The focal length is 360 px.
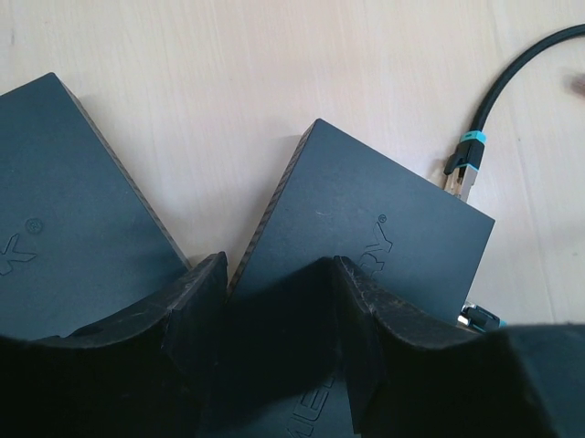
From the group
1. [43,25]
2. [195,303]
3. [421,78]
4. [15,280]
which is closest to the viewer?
[195,303]

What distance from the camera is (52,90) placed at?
132 millimetres

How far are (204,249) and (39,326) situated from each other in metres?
0.067

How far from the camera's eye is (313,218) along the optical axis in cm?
14.1

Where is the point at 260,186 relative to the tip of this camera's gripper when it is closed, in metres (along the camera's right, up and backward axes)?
(-0.011, 0.034, -0.023)

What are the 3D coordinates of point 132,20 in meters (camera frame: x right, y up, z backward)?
(-0.075, 0.094, -0.163)

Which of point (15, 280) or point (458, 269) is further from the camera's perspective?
point (458, 269)

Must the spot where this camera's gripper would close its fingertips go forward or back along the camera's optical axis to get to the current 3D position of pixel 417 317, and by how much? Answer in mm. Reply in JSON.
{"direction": "back", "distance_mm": 67}

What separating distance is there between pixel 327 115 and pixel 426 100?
0.059m

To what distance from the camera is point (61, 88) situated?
0.436 feet

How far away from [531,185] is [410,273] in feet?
0.382

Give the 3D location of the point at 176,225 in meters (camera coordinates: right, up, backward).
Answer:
(-0.054, -0.001, -0.162)

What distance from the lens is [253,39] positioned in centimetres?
17.6

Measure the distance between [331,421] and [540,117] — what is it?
8.23 inches

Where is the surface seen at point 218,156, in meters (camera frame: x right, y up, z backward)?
(-0.036, 0.032, -0.168)

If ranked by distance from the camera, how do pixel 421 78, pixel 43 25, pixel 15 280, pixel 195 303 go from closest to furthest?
pixel 195 303 → pixel 15 280 → pixel 43 25 → pixel 421 78

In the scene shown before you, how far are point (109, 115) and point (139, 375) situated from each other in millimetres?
133

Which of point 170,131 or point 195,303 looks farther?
point 170,131

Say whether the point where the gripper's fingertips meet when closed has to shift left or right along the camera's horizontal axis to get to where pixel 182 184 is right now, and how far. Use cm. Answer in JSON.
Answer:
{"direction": "left", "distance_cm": 4.6}

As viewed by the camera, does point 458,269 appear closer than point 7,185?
No

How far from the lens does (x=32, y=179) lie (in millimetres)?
129

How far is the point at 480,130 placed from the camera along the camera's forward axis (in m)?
0.194

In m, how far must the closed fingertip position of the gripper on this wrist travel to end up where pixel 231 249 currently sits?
0.030

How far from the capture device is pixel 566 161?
216 millimetres

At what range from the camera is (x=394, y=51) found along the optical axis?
193mm

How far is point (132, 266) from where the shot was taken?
0.441ft

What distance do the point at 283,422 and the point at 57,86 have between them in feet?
0.503
